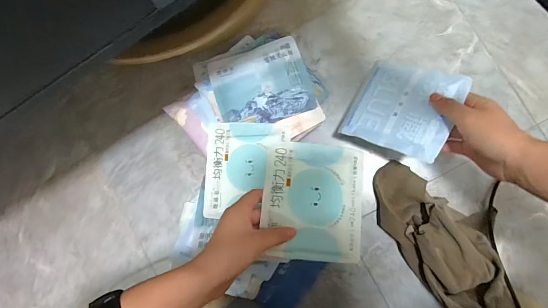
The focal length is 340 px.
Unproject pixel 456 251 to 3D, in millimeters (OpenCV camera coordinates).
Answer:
(230, 124, 427)

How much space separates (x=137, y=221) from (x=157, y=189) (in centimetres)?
6.1

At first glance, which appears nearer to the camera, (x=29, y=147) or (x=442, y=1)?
(x=442, y=1)

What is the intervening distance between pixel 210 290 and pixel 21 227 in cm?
45.7

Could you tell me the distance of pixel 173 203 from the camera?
0.540 m

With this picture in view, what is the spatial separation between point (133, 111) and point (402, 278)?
1.629ft

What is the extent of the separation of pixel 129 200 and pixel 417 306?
0.466m

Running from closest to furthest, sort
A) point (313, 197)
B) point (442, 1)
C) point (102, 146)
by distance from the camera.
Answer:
point (313, 197), point (442, 1), point (102, 146)

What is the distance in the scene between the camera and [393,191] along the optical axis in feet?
1.592

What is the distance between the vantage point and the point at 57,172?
0.572 metres

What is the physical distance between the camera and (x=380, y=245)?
49.0cm

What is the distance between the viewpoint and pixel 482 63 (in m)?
0.475

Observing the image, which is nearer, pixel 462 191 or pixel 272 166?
pixel 272 166

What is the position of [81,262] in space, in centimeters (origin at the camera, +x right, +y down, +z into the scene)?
(-31.8, 18.0, 55.9)

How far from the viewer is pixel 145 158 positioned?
1.812ft

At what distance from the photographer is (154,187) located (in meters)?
0.547

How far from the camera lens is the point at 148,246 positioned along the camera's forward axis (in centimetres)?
54.5

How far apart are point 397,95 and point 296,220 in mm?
197

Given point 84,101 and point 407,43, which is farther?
point 84,101

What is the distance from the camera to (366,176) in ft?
1.618

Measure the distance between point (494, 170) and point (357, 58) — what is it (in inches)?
9.82

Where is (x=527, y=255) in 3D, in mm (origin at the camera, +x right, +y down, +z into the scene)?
(344, 138, 459)

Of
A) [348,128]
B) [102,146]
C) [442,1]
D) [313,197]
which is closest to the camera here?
[313,197]
